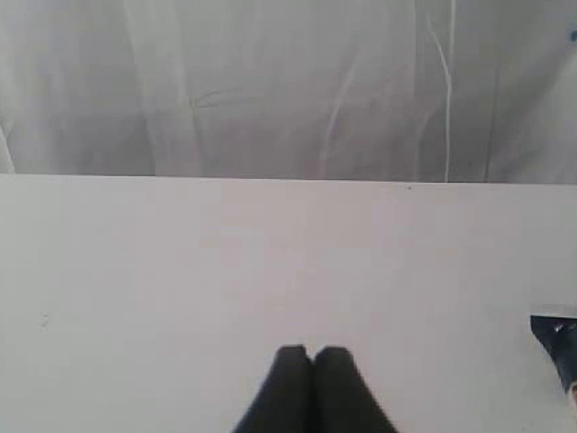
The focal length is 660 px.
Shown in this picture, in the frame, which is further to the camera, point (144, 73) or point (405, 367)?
point (144, 73)

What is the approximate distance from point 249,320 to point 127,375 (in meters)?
0.10

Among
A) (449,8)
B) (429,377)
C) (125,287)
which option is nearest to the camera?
(429,377)

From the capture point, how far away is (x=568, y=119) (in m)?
0.75

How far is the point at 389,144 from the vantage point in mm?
789

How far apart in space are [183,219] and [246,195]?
8.4 cm

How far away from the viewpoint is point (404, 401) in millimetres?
407

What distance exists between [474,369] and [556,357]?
0.168 ft

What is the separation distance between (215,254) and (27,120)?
0.38 meters

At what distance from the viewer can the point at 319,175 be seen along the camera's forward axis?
82.0 centimetres

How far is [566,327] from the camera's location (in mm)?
417

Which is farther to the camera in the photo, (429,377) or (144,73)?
(144,73)

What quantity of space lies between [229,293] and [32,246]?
0.21m

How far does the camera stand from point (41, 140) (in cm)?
83.4

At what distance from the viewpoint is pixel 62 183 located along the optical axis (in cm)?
75.5

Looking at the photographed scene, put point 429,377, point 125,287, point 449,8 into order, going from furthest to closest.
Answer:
point 449,8, point 125,287, point 429,377

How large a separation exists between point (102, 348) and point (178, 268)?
0.12 m

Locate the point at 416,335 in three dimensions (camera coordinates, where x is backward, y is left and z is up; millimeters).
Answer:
(-468, -91, -85)

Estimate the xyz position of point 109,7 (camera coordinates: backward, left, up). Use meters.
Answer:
(-0.740, 0.197, 0.231)

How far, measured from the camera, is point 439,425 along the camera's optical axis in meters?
0.39

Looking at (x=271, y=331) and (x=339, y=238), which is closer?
(x=271, y=331)

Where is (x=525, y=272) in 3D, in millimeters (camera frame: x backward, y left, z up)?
(-547, -197, -46)

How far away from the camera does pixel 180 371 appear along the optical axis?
17.31 inches
